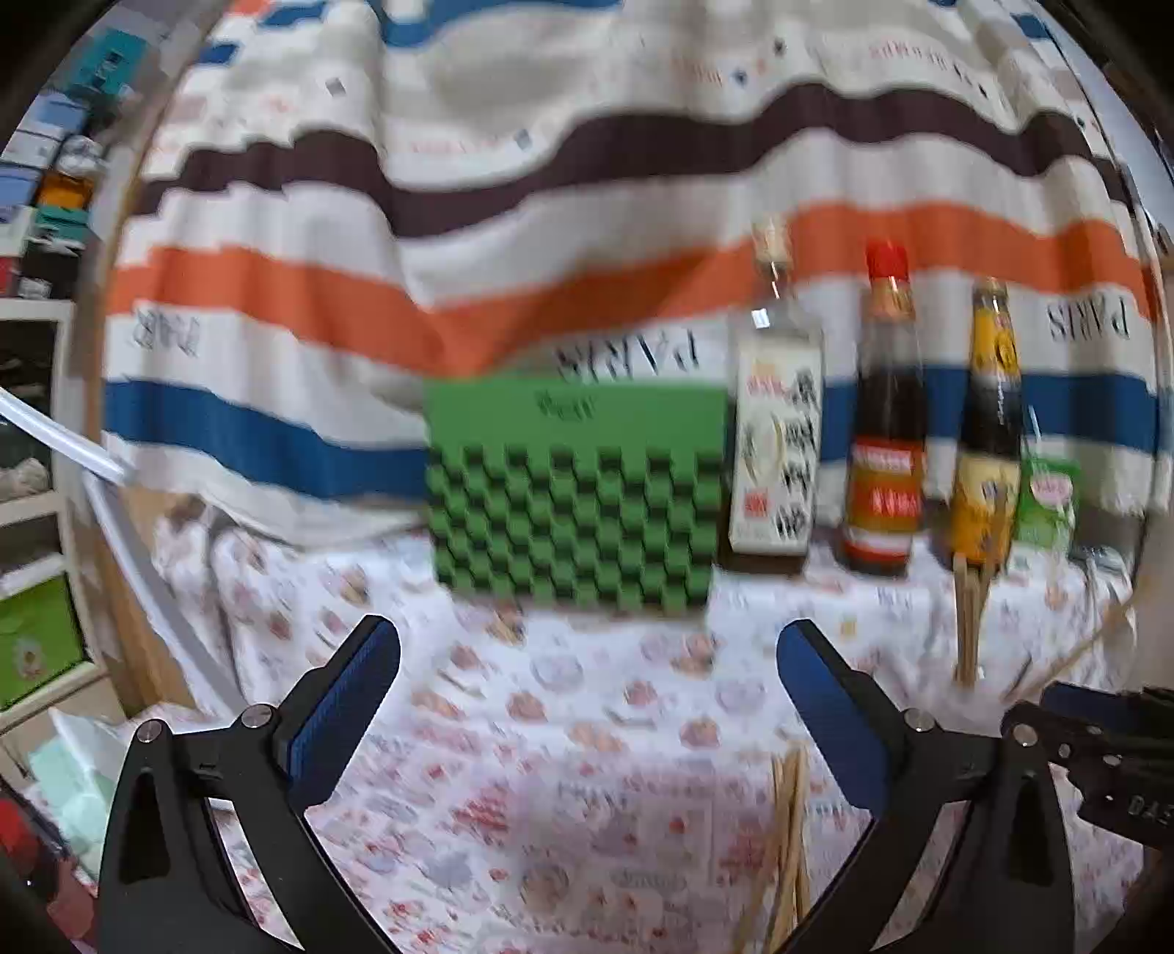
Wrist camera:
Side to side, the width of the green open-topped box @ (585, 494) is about 17.2 cm.
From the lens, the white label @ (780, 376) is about 26.9 cm away.
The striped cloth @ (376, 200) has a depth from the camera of 28.1 cm.
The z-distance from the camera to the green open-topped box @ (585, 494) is 25.0 cm.
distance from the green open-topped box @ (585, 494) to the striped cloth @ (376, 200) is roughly 29.2 cm
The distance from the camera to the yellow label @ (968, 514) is 26.1 cm.
